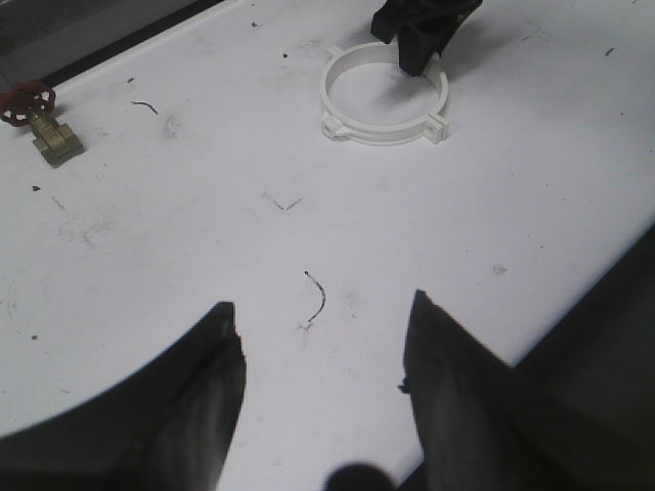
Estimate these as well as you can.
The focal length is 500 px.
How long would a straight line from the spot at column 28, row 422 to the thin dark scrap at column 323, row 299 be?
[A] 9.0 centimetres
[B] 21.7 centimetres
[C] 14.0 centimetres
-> [B] 21.7 centimetres
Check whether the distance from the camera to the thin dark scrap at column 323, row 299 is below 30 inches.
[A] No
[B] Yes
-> [B] Yes
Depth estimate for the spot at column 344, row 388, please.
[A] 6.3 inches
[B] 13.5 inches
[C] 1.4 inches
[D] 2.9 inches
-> [B] 13.5 inches
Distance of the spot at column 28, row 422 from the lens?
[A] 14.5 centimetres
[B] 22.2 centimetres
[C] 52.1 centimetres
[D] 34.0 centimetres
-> [D] 34.0 centimetres
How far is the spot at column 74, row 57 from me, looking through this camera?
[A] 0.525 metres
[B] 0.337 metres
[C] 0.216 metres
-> [A] 0.525 metres
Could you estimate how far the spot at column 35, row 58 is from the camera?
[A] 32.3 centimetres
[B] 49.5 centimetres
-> [B] 49.5 centimetres
